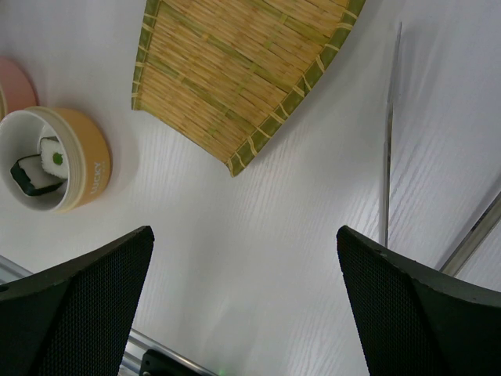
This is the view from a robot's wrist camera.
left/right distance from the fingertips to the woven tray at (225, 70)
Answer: left 18 millimeters
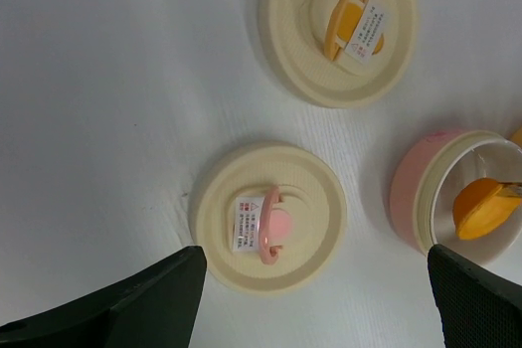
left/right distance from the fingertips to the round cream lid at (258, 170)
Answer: left 39 millimeters
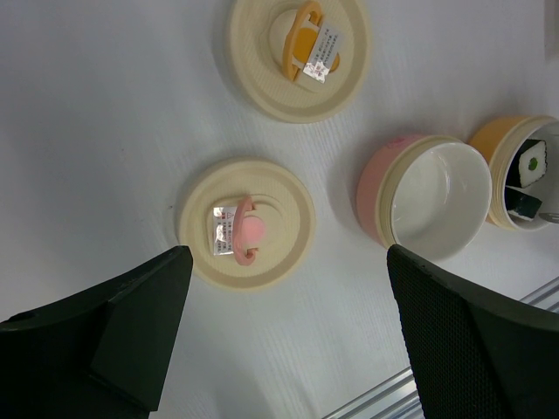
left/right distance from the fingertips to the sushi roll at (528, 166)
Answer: right 244 millimeters
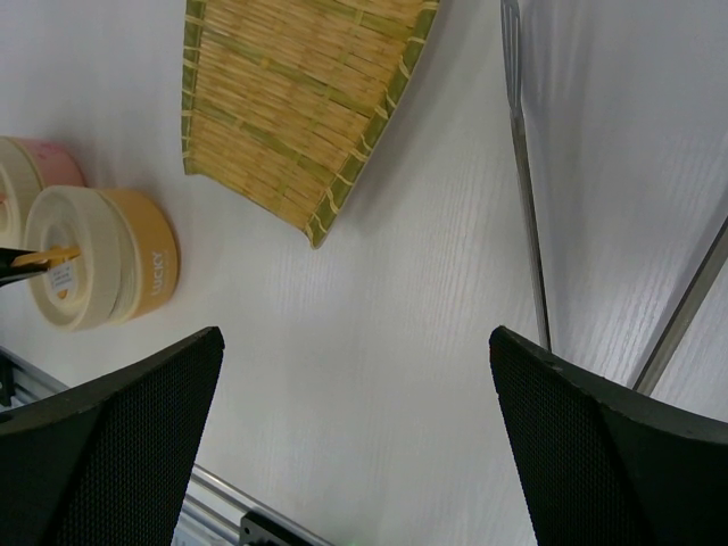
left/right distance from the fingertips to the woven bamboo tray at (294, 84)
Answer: left 40 millimeters
